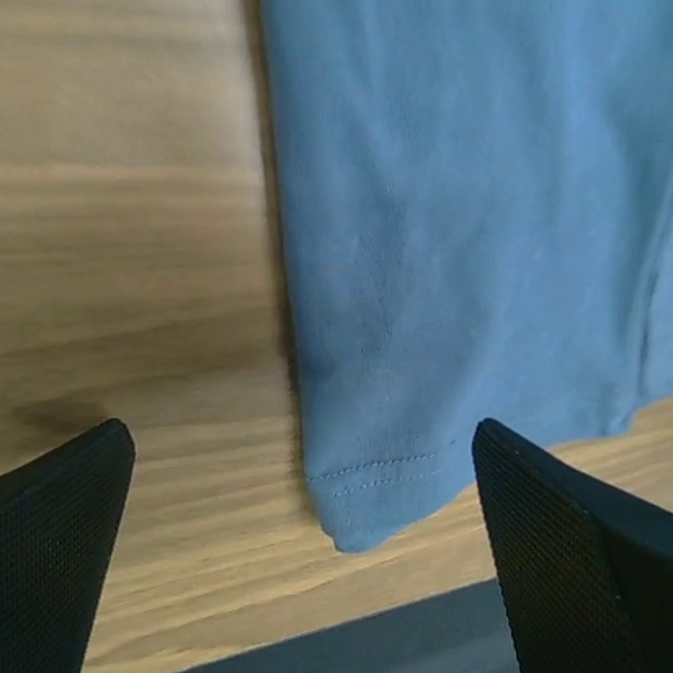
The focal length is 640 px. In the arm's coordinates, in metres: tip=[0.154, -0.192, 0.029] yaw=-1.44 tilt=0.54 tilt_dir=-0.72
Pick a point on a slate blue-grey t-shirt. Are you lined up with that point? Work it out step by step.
Slate blue-grey t-shirt: pixel (561, 167)
Spot straight below the gripper: (268, 380)
Error right in the image ≈ 0.084 m
Error up in the image ≈ 0.046 m
Image right, in the arm's axes = (cos(yaw), sin(yaw)) = (cos(-1.44), sin(-1.44)) = (0.130, -0.991)
Image up, in the arm's axes = (-sin(yaw), cos(yaw)) = (0.991, 0.130)
Move = error right × image right + error up × image up = 0.084 × (0.130, -0.991) + 0.046 × (0.991, 0.130) = (0.057, -0.077) m
New position = tip + move = (0.154, -0.192) + (0.057, -0.077) = (0.211, -0.269) m
Distance to move = √(0.057² + (-0.077)²) = 0.096 m
Lined up (within 0.02 m)? 0.096 ≥ 0.02, so no
